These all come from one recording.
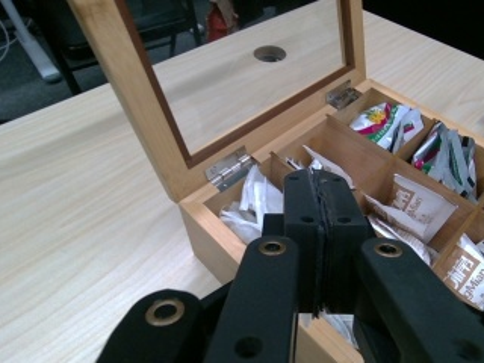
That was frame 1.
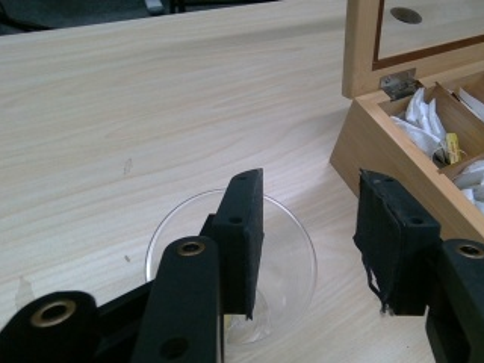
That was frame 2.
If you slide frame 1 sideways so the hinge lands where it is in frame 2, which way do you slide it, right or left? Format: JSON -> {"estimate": "right"}
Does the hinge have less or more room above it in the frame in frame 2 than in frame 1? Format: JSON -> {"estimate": "less"}
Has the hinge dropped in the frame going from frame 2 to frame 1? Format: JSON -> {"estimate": "yes"}
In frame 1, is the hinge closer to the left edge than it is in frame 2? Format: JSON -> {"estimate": "yes"}
